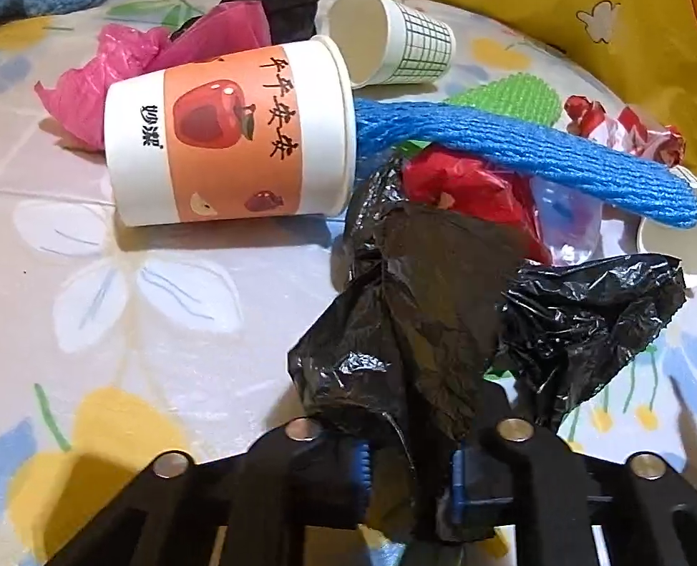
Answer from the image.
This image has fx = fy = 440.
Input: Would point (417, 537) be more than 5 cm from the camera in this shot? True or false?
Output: True.
